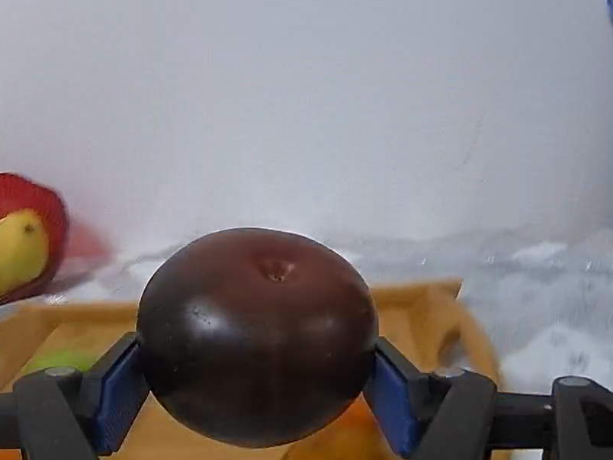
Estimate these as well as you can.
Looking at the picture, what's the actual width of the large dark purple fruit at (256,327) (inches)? About 2 inches across.
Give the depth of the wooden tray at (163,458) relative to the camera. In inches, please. About 12 inches.
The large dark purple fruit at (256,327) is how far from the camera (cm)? I'd say 11 centimeters.
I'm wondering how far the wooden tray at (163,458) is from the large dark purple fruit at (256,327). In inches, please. About 9 inches, straight-line.
